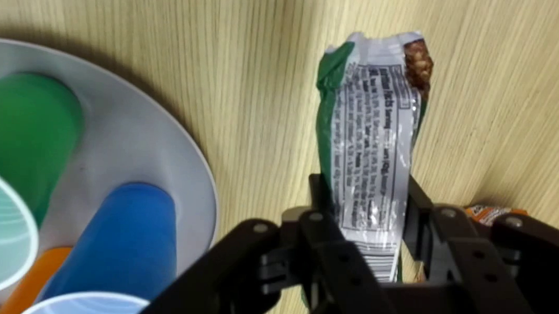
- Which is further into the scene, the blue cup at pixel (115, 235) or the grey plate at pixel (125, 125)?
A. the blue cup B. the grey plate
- B
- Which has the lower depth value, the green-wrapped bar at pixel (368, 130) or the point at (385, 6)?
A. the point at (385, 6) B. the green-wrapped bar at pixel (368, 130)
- B
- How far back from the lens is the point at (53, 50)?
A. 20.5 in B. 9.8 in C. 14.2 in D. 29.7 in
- B
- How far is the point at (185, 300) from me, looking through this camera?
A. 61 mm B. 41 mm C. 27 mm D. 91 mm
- D
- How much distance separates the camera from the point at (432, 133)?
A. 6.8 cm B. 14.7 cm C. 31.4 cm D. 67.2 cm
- C
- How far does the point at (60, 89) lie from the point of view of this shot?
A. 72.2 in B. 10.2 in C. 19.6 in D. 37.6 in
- B
